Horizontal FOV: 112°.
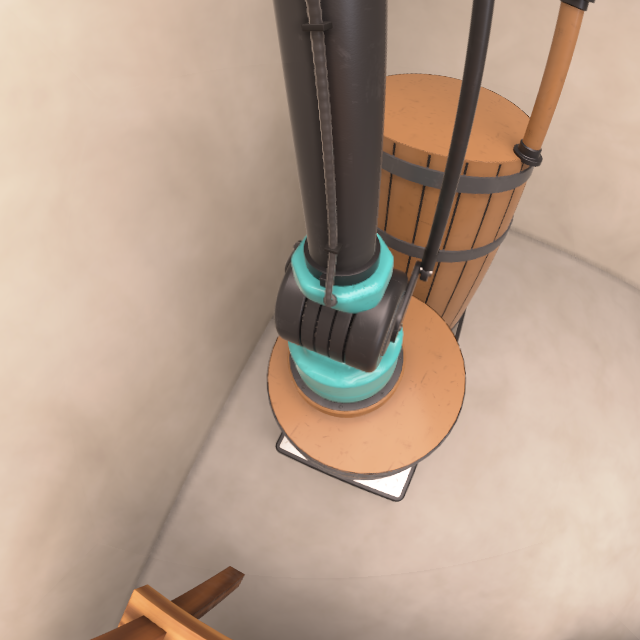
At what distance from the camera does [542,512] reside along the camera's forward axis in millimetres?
958

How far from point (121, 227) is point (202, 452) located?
98.2cm

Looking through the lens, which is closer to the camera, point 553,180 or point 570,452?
point 570,452

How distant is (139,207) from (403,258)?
56.9cm

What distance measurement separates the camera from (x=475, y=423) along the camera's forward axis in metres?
1.175

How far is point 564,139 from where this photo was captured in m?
1.009

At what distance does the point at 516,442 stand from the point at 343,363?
113.9 centimetres

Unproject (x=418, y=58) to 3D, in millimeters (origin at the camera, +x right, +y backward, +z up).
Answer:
(418, -1041, 1110)

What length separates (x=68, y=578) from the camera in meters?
0.575

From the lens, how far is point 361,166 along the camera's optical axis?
0.196 metres

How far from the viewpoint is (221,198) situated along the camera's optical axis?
860 millimetres

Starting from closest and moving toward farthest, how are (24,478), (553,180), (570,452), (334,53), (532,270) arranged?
(334,53), (24,478), (570,452), (553,180), (532,270)

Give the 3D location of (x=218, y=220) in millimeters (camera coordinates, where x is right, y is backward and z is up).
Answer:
(-292, -887, 287)

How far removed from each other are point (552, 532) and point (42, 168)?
1.883m

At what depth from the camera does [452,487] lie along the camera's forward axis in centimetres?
107.3

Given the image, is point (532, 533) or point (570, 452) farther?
point (570, 452)

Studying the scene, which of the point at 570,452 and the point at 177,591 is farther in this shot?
the point at 570,452

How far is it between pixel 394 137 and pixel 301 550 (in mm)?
1291

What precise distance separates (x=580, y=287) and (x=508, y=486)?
3.724 feet

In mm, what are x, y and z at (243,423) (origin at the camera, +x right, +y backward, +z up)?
(-312, -1270, -422)

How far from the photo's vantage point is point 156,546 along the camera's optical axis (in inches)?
40.77

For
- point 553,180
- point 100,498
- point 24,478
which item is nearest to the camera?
point 24,478

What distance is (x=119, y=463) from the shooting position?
30.35 inches
